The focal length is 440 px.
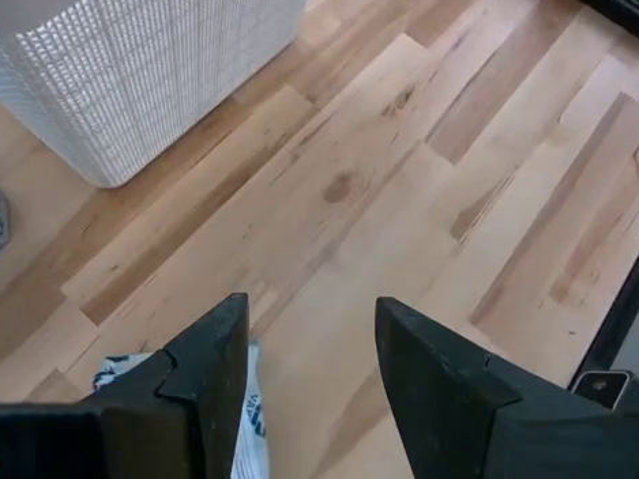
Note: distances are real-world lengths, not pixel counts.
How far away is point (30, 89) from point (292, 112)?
0.245m

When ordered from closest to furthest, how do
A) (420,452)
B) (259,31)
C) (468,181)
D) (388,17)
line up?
1. (420,452)
2. (259,31)
3. (468,181)
4. (388,17)

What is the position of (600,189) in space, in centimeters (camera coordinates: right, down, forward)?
(27.7, -4.9, 46.3)

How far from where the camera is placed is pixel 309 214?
38.9cm

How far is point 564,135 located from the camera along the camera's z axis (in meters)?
0.479

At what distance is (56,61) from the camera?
0.673 feet

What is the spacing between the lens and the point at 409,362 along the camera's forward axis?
93mm

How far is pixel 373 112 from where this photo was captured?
44.2 cm

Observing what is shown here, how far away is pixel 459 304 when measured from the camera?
388 mm

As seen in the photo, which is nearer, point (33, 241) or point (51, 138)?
point (51, 138)

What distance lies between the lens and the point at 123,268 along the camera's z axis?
1.118 feet

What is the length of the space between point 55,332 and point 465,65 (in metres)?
0.469

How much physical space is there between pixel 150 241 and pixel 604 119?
48.3 centimetres

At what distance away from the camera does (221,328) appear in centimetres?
8.4

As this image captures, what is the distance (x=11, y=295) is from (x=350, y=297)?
0.267m

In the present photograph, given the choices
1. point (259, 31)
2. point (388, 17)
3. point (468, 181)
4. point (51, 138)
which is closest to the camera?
point (51, 138)

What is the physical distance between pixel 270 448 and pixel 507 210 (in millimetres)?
300

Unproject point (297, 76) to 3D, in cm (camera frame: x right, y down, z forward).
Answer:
(-2.2, -16.2, 43.9)

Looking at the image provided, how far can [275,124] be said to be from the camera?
0.415 m

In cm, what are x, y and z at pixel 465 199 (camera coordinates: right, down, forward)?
(13.5, -3.8, 42.7)

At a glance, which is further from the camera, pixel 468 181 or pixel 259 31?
pixel 468 181

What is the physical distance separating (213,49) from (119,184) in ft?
0.438

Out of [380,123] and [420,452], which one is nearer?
[420,452]
